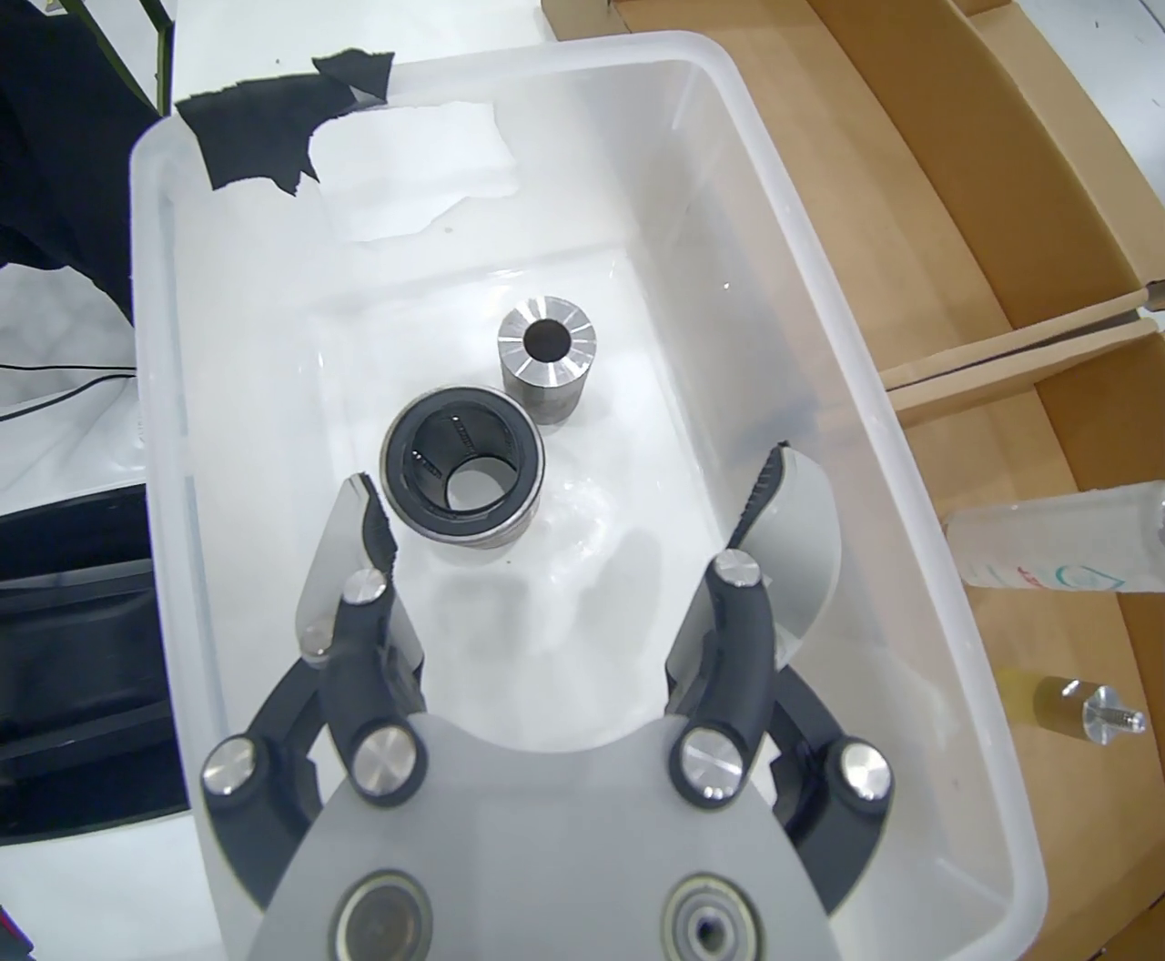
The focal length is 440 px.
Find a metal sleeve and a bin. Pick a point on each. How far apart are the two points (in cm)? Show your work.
Metal sleeve: at (545, 369), depth ≈ 16.2 cm
Bin: at (154, 382), depth ≈ 11.3 cm
Difference in the image plane ≈ 10.3 cm
Depth difference = 16.2 - 11.3 = 4.9 cm
Distance = √(difference in the image plane² + depth difference²) = √(10.3² + 4.9²) = 11.4 cm
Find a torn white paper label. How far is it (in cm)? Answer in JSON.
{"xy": [410, 183], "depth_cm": 16.3}
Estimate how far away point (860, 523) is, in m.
0.126
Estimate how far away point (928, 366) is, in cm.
16.2
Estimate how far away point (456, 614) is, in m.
0.190
